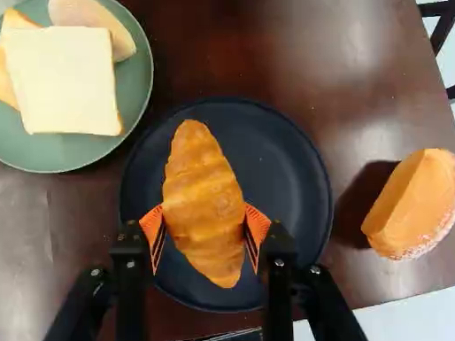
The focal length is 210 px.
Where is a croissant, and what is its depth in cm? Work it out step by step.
Location: (202, 205)
Edge pixels: (163, 202), (243, 204)
Size in pixels = sqrt((243 - 163)**2 + (204 - 202)**2) = 80 px
True size ~ 6.2 cm
Depth = focal length * true size / size in pixels = 210 * 6.2 / 80 = 16.3 cm
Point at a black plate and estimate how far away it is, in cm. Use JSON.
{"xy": [277, 165], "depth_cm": 27.0}
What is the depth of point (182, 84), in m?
0.287
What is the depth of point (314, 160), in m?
0.258
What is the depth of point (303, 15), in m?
0.295
